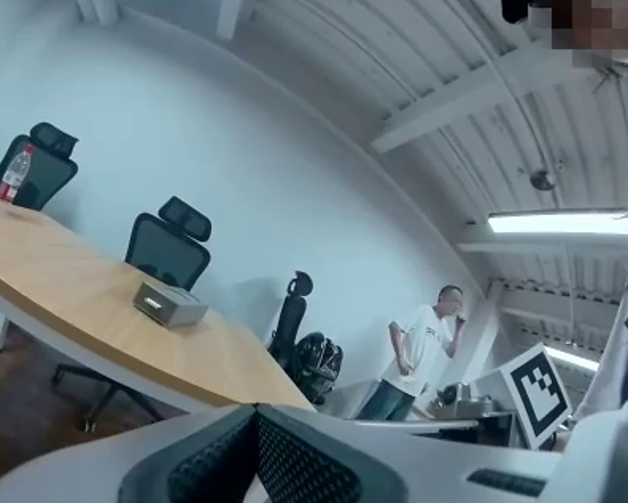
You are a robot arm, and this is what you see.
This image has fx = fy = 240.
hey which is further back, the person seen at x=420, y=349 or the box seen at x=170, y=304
The person.
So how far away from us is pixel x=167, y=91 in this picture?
5.3 feet.
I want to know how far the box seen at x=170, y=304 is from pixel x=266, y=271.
5.1 feet.
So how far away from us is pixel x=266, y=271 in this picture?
6.6 feet.
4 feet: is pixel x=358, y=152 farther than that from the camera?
Yes.
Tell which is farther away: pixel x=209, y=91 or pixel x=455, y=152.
Pixel x=455, y=152.
